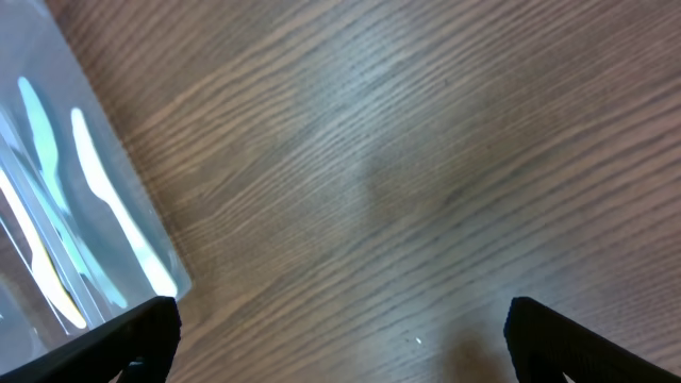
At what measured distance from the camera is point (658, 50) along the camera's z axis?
0.20m

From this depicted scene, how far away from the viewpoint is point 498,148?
0.23m

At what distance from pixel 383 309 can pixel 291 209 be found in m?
0.10

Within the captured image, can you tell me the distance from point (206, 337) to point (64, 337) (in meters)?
0.16

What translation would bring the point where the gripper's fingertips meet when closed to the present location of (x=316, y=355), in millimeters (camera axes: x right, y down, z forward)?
(-17, 103, 191)

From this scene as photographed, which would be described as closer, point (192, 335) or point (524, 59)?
point (524, 59)

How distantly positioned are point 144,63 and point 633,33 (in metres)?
0.33

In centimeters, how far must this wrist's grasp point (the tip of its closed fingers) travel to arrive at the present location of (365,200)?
16.2

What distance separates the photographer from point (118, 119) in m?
0.28

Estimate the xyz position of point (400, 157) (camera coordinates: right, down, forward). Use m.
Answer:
(0.044, -0.023, 0.242)

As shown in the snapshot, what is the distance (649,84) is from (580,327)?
8.28 inches

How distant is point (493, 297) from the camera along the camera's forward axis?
0.810 feet

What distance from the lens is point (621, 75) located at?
20.6 centimetres

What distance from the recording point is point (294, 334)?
287 mm

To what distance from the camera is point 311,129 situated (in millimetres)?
252

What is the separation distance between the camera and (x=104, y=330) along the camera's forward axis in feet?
0.24

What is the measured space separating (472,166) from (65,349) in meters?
0.23

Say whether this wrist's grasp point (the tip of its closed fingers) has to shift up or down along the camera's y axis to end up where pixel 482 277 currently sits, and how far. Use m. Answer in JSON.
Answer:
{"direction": "down", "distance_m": 0.027}

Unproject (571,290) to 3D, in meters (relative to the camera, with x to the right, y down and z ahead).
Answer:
(0.161, 0.069, 0.235)

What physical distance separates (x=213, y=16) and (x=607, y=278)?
330 millimetres

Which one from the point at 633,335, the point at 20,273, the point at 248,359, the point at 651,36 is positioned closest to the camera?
the point at 651,36

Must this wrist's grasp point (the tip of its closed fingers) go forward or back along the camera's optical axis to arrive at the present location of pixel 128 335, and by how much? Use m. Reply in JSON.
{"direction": "back", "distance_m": 0.020}

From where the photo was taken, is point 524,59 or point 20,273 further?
point 20,273

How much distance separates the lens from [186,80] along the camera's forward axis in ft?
0.87

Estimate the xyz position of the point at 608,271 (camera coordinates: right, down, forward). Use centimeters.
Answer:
(18.0, 5.4, 22.8)

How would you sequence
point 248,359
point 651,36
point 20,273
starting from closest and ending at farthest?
1. point 651,36
2. point 248,359
3. point 20,273

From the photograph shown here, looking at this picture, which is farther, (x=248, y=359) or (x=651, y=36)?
(x=248, y=359)
